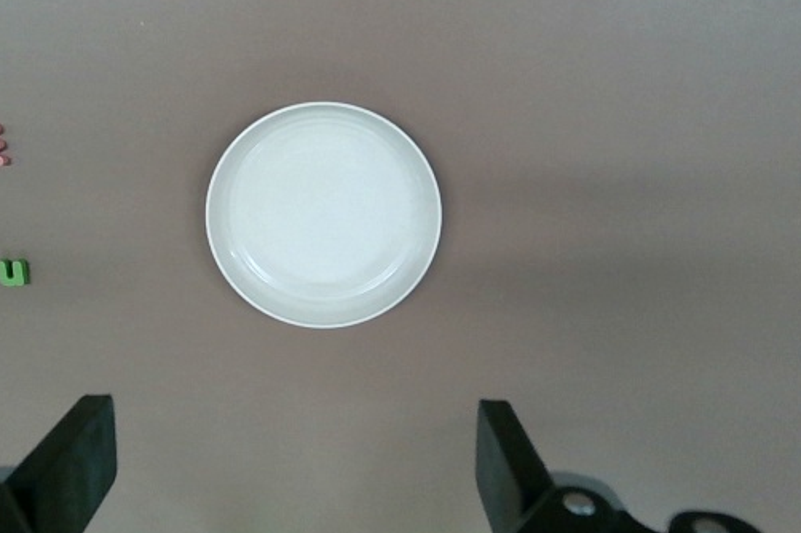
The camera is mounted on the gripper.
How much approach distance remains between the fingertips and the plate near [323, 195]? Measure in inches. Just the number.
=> 14.7
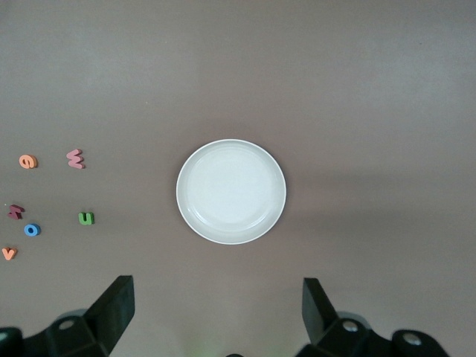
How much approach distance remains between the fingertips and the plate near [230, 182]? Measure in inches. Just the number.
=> 14.7
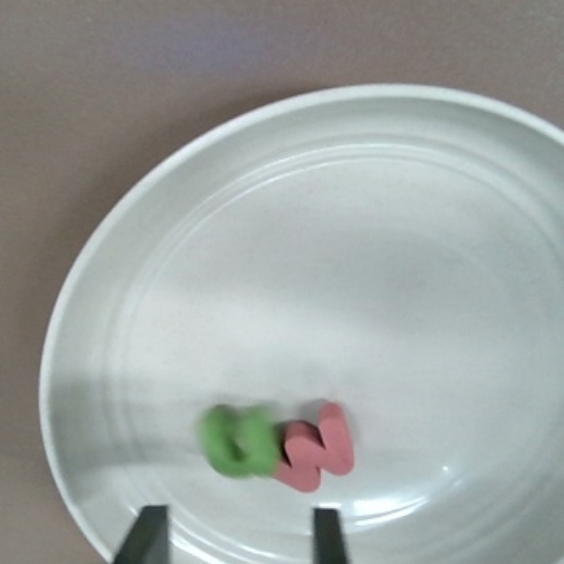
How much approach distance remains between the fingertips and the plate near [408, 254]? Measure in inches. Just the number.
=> 1.2
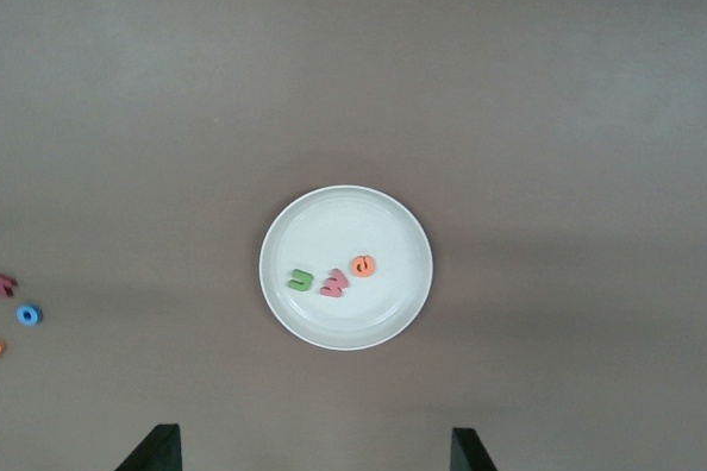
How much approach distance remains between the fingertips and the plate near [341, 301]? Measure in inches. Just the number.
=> 15.5
